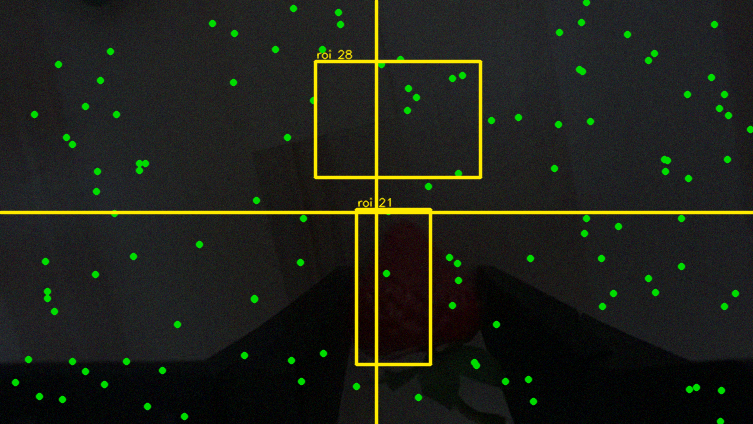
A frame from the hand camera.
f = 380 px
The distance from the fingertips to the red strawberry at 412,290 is 20 millimeters.
